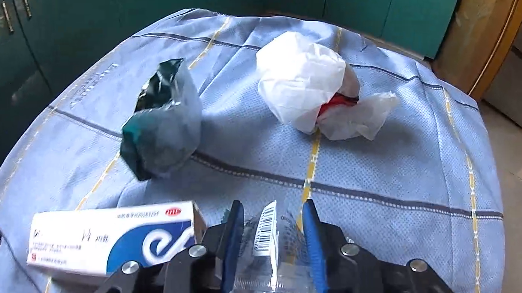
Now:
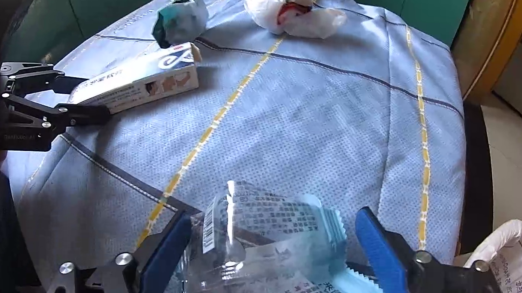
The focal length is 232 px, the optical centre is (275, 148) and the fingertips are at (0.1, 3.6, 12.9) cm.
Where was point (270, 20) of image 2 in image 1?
[303, 121]
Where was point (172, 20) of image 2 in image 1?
[149, 132]
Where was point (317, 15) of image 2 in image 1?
[366, 108]
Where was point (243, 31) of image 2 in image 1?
[258, 129]
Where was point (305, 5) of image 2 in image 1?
[353, 96]
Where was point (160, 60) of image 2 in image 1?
[144, 238]
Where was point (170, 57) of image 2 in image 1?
[160, 234]
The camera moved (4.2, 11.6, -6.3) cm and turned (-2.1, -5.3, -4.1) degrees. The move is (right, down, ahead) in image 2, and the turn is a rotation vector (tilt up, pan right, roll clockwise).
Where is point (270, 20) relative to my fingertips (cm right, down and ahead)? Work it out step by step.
In image 1: (303, 121)
Lens distortion: too large to triangulate
Depth by eye ≈ 22.2 cm
Right of the camera ≈ -0.5 cm
Down from the camera ≈ -13.8 cm
Offset = (right, down, depth) − fingertips = (-0.5, -13.8, 22.2) − (0.1, 3.6, 12.9) = (-0.6, -17.4, 9.3) cm
Between the fingers? no
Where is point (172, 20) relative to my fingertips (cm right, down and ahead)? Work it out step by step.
In image 1: (149, 132)
Lens distortion: too large to triangulate
Depth by eye ≈ 19.3 cm
Right of the camera ≈ -10.5 cm
Down from the camera ≈ -13.2 cm
Offset = (right, down, depth) − fingertips = (-10.5, -13.2, 19.3) − (0.1, 3.6, 12.9) = (-10.6, -16.8, 6.4) cm
Between the fingers? no
